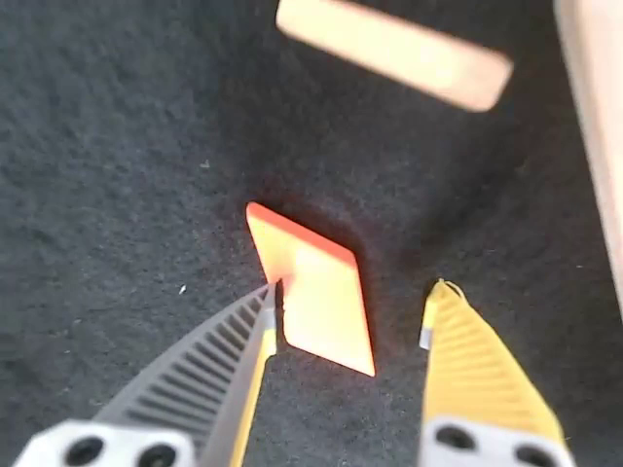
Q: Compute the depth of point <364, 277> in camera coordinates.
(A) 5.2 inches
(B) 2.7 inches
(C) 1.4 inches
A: A
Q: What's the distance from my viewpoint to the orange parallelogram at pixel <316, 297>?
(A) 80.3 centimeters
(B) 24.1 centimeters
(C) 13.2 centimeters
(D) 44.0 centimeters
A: C
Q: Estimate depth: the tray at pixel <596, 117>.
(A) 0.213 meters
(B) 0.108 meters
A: B
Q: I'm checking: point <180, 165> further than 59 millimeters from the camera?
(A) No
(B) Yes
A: B
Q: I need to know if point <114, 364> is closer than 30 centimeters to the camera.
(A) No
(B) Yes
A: B
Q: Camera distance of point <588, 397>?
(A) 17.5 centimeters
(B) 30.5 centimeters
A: A
